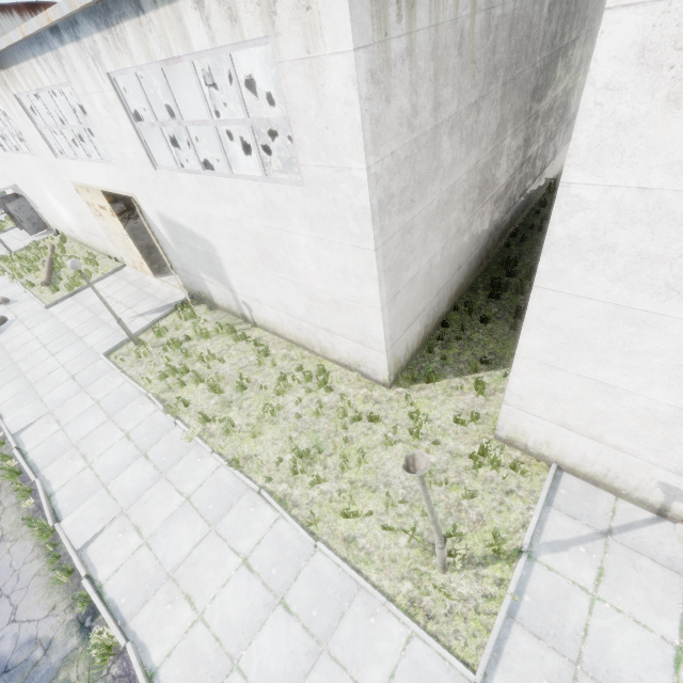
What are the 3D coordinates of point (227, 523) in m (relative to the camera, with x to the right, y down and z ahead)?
(-2.31, 3.70, 6.95)

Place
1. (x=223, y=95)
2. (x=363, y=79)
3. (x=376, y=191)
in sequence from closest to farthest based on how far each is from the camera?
(x=363, y=79), (x=376, y=191), (x=223, y=95)

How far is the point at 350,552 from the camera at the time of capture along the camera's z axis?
20.4 ft

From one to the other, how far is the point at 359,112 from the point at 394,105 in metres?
0.87

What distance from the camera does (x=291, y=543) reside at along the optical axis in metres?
6.48

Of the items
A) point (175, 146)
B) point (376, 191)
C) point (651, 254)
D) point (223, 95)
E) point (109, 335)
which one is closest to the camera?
point (651, 254)

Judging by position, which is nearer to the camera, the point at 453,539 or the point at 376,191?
the point at 376,191

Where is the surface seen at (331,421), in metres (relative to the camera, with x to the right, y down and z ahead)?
(-0.25, 1.94, 8.33)

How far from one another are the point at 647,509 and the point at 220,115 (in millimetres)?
36301

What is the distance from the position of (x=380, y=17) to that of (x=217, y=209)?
5507 millimetres

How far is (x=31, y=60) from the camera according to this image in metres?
9.61

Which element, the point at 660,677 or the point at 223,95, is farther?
the point at 223,95

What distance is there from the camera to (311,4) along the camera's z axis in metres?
4.19

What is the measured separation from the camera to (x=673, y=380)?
4.31 meters

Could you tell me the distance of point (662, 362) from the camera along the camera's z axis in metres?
4.26

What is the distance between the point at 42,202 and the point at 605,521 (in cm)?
2803

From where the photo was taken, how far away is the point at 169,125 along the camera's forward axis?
25.0 feet

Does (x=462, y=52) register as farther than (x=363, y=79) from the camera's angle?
Yes

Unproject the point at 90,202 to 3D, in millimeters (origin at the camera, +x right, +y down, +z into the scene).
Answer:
(-10395, -5760, 14125)

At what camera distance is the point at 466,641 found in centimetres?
510

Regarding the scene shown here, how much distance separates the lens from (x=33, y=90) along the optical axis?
1091 centimetres

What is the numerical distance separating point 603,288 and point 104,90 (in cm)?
1123

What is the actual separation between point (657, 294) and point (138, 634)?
917 cm
